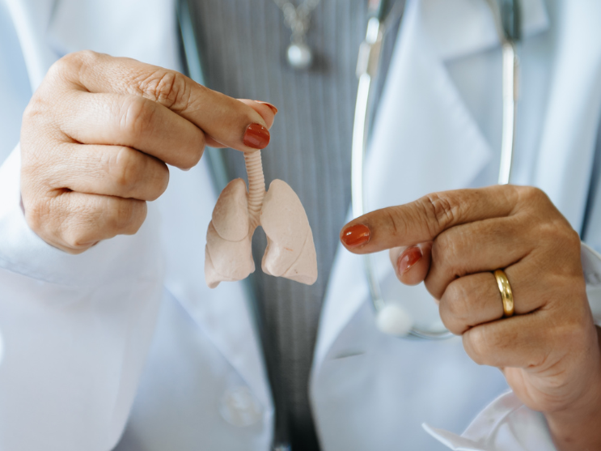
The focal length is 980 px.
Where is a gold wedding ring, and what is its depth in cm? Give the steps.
Position in the image: (505, 293)
Edge pixels: (499, 270), (510, 315)
Span in pixels = √((510 - 499)² + (315 - 270)²) = 46 px
Real span ≈ 1.9 cm
Distance from the camera = focal length × real span / span in pixels = 980 × 1.9 / 46 = 40.5 cm
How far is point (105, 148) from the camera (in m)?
0.357
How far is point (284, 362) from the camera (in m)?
0.556
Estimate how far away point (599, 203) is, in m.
0.529
